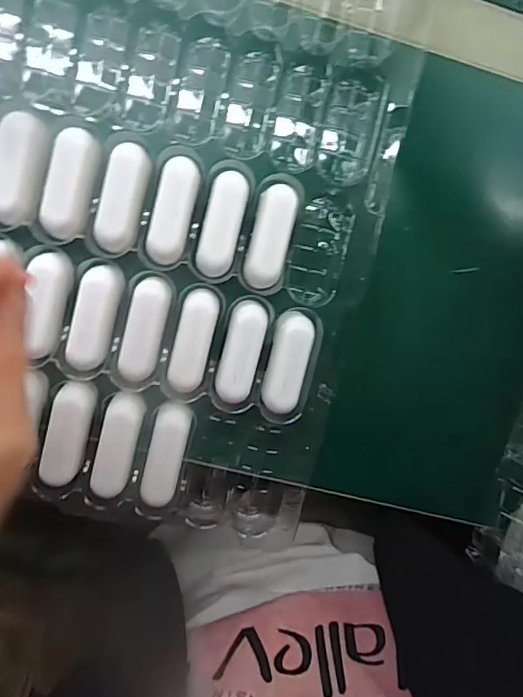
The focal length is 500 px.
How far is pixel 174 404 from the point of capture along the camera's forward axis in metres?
0.318

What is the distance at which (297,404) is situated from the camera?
1.055 ft

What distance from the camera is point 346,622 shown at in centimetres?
30.4

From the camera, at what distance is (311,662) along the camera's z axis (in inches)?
11.41

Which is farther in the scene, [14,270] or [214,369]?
[214,369]

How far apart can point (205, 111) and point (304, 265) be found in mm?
116

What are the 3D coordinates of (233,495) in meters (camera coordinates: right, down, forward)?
(-0.019, 0.099, 0.347)

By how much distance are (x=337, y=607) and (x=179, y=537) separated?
185 millimetres

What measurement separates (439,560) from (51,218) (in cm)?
29.9

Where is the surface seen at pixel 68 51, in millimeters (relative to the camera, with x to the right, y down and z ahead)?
(-117, -180, 296)

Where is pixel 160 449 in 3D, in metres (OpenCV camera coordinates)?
(-0.063, 0.062, 0.317)

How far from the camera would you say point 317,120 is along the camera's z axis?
1.041ft

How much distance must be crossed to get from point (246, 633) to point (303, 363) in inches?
6.34

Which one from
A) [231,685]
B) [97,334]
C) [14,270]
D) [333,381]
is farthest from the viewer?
[333,381]

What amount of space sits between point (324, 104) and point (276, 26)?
5.6 centimetres

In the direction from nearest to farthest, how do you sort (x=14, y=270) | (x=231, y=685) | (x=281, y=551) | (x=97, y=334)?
(x=14, y=270) < (x=231, y=685) < (x=97, y=334) < (x=281, y=551)

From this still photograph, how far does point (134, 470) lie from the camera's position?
12.93 inches

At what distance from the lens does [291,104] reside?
12.34 inches

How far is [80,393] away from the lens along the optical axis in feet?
1.003

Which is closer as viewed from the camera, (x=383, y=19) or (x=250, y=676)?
(x=250, y=676)

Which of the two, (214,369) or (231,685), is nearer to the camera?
(231,685)

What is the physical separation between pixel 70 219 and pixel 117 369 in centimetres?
9.3

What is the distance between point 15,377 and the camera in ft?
0.678
